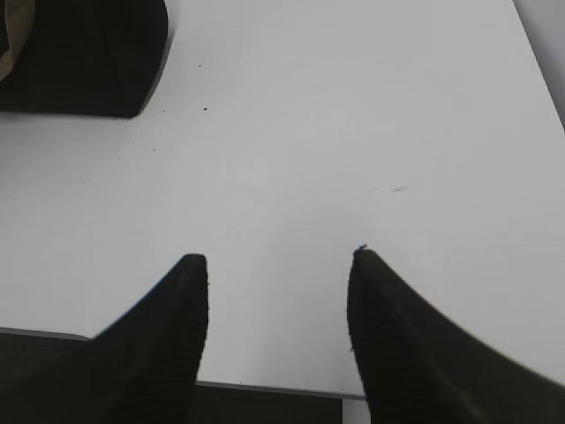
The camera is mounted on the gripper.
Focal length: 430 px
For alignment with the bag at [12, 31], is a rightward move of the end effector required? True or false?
False
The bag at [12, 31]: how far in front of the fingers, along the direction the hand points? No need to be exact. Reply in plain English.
The remaining forward travel before the fingers are even with the bag at [12, 31] is 10 inches.
